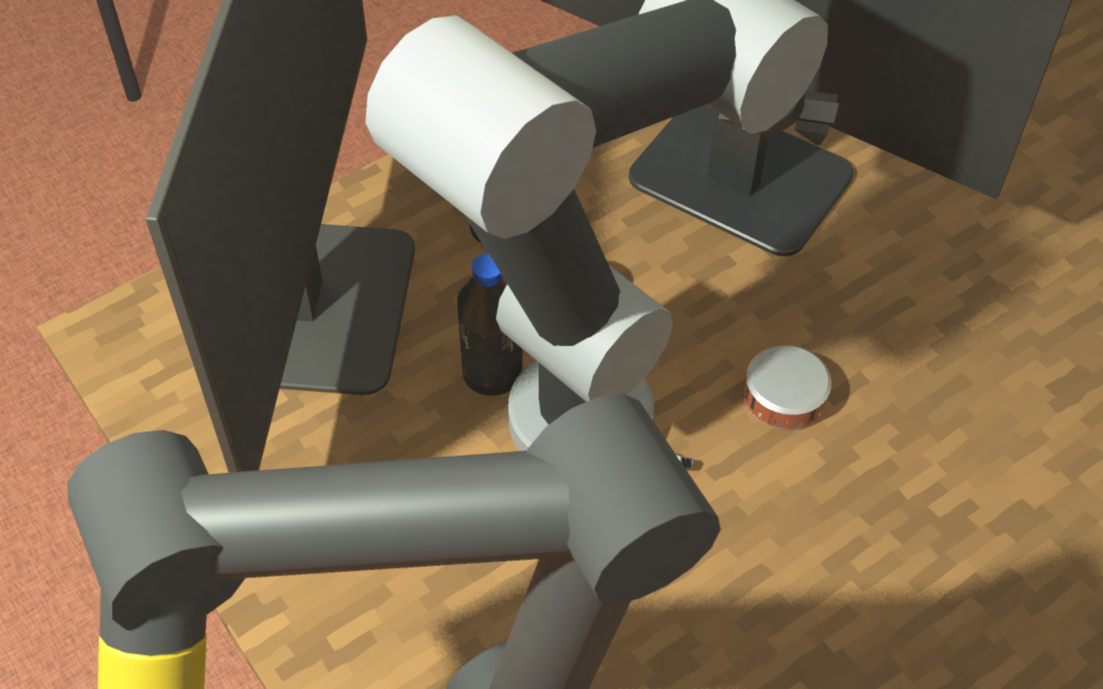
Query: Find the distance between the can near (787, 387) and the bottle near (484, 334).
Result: 0.3 m
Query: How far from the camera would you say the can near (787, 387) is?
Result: 1.4 m
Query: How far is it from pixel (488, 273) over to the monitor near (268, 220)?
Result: 0.2 m
